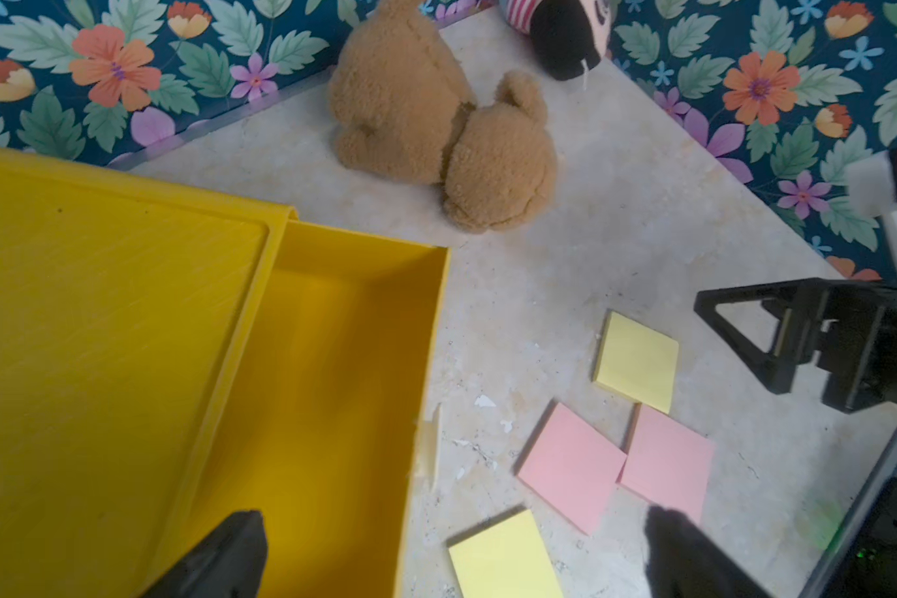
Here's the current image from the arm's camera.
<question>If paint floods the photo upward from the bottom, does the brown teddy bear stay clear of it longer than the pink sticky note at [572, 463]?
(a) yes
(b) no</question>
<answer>a</answer>
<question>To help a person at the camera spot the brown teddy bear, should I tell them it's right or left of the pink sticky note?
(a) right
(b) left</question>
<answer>b</answer>
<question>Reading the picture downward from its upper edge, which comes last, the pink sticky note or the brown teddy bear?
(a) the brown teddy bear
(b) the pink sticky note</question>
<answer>b</answer>
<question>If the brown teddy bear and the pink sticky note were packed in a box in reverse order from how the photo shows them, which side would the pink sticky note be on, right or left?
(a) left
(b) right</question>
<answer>a</answer>
